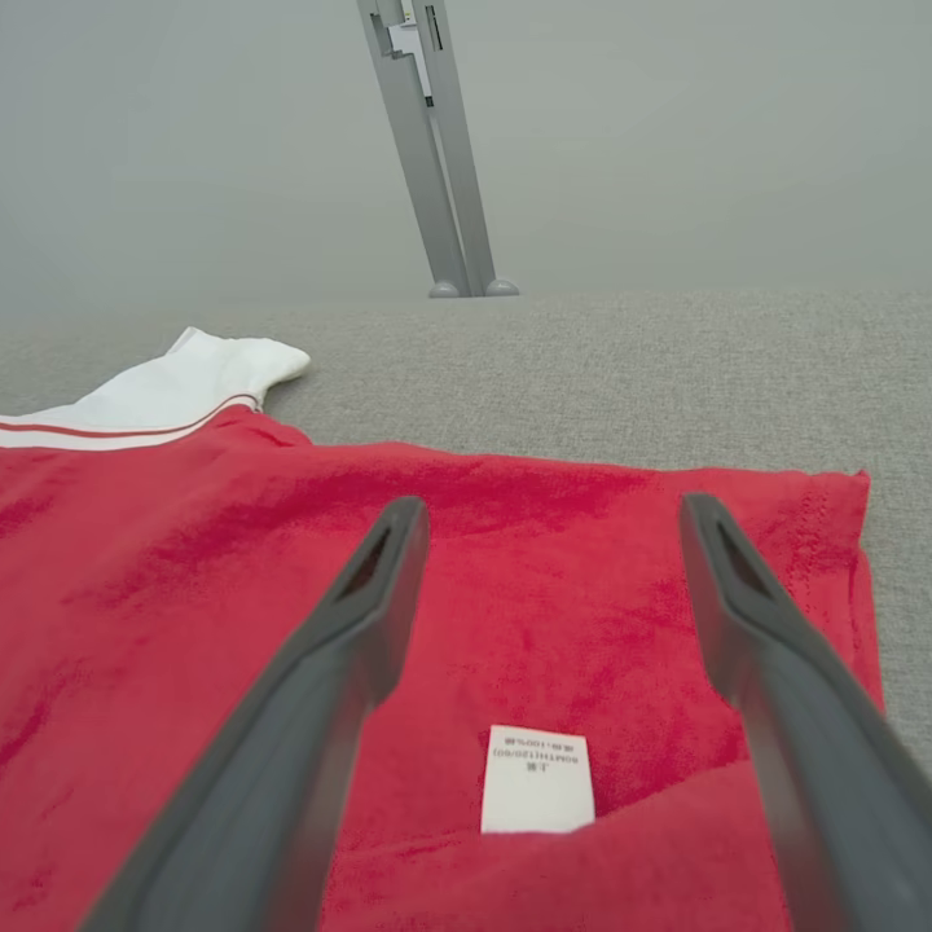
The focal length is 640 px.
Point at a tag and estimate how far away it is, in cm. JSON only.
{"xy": [537, 778], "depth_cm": 15.6}
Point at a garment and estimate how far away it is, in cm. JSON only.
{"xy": [95, 574], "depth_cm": 23.7}
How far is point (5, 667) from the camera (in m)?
0.226
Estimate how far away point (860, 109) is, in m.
0.550
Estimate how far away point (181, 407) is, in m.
0.332
